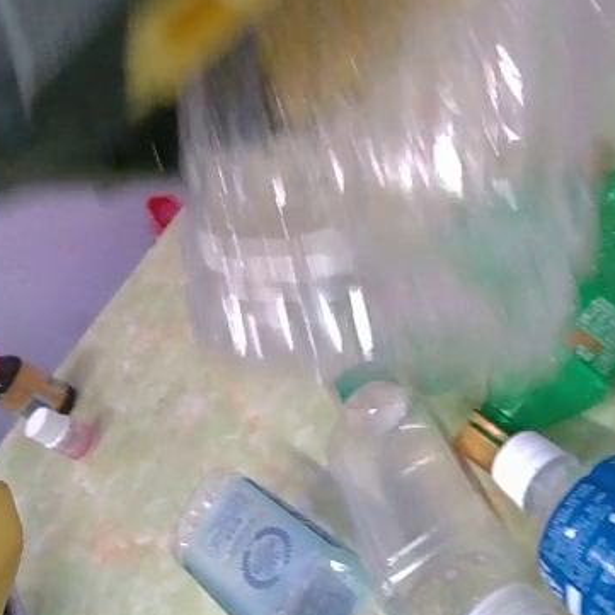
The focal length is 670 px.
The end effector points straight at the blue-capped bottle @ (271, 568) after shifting 3.1 centimeters left and 19.2 centimeters down.
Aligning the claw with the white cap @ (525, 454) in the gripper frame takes 7.8 centimeters right and 12.5 centimeters down.
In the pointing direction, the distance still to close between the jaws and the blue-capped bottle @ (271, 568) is 14.7 centimeters.
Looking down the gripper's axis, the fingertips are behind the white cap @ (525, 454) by 14.8 centimeters.
